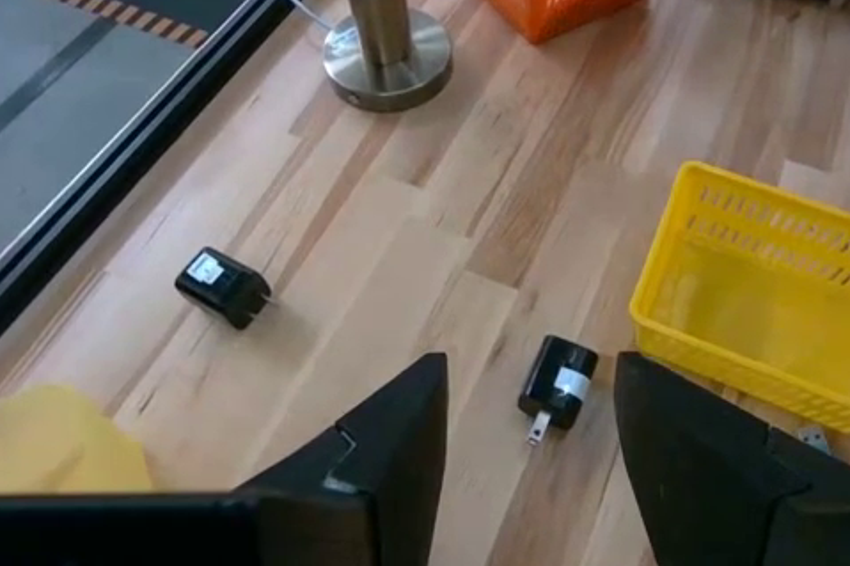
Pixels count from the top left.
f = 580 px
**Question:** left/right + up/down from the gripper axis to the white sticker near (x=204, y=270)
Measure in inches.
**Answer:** In the tool frame, pointing the fingers straight at the white sticker near (x=204, y=270) calls for a shift of 7.0 inches to the left and 2.0 inches down.

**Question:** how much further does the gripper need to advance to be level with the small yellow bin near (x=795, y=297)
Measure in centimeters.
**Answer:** About 24.5 centimeters.

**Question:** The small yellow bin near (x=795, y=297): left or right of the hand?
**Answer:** right

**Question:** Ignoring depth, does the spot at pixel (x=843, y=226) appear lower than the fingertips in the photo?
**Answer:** No.

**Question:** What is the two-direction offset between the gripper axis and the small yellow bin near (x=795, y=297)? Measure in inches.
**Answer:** The gripper should go 7.3 inches to the right and 3.0 inches down.

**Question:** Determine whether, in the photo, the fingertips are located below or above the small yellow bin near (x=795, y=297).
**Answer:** In the photo, the fingertips are below the small yellow bin near (x=795, y=297).

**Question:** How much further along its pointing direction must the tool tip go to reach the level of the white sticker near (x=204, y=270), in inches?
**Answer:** 8.7 inches in the pointing direction.

